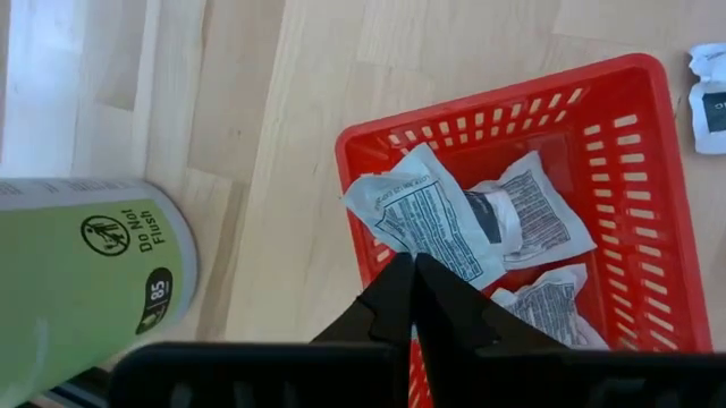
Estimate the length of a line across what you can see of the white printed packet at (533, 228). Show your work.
Real span ≈ 4.7 cm
Opposite edges: (501, 174), (553, 261)
Span in pixels = √((553 − 501)² + (261 − 174)²) = 101 px
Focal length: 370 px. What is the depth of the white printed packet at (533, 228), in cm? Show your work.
Depth = focal length × real span ÷ span in pixels = 370 × 4.7 ÷ 101 = 17.2 cm
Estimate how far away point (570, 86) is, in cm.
13.3
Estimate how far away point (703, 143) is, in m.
0.16
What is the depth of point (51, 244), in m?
0.15
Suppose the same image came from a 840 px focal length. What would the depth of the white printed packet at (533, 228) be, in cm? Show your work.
Depth = focal length × real span ÷ span in pixels = 840 × 4.7 ÷ 101 = 39.1 cm
